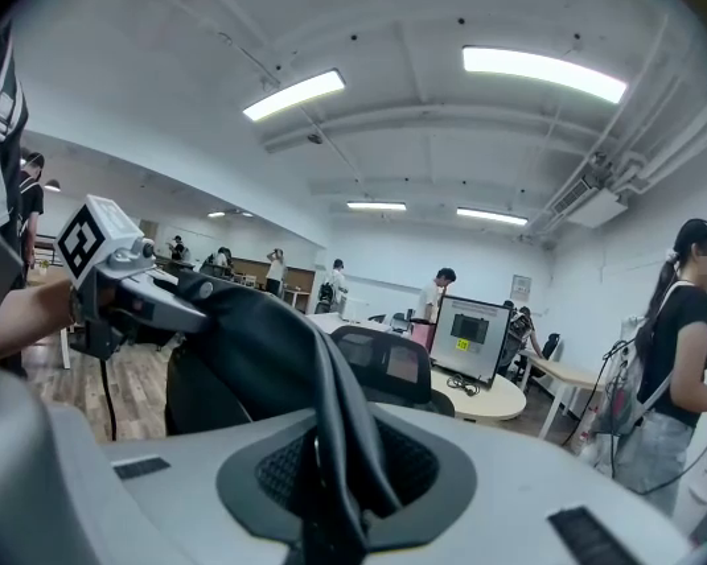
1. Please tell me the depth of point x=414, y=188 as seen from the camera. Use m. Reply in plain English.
3.90 m or so.
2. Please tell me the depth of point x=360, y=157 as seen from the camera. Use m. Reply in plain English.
3.48 m or so.
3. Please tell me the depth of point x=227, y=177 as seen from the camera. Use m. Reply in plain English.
2.91 m or so.
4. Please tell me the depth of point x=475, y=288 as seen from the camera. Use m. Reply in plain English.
4.27 m or so.
